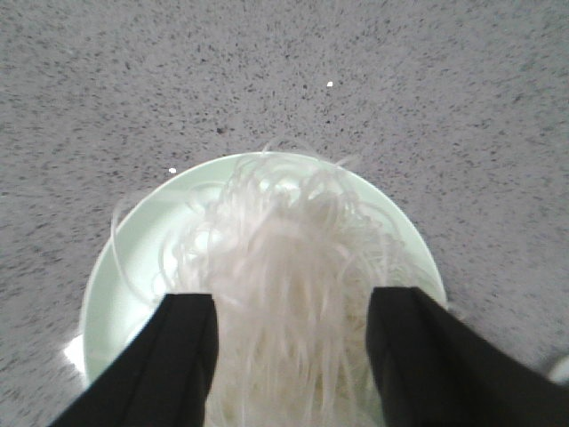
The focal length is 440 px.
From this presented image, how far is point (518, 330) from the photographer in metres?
0.236

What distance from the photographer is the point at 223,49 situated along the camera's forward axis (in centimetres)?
30.4

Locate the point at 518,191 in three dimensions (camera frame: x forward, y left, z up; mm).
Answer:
(267, -143, 7)

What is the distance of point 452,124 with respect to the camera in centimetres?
28.4

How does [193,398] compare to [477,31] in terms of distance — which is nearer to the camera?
[193,398]

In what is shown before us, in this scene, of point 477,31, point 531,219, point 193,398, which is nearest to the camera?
point 193,398

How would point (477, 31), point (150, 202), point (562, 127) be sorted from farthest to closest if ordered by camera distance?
point (477, 31) → point (562, 127) → point (150, 202)

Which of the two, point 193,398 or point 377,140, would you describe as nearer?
point 193,398

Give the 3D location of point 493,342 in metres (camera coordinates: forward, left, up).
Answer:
(0.234, -0.112, -0.073)

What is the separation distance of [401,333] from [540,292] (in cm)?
19.3

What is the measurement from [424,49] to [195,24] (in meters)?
0.162

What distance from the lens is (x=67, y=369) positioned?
0.226m

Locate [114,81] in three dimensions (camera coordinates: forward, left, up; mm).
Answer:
(293, 111, 81)

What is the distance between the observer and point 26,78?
0.292m

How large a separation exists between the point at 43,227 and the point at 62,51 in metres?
0.127

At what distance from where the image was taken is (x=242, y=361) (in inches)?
7.92

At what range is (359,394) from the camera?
0.206 m

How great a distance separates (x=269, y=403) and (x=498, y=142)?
20.8 cm

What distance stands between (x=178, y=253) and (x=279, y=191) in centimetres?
6.6

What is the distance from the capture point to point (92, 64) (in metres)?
0.298

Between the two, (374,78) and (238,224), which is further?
(374,78)

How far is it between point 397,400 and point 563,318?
20.4cm

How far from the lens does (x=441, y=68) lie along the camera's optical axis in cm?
30.1
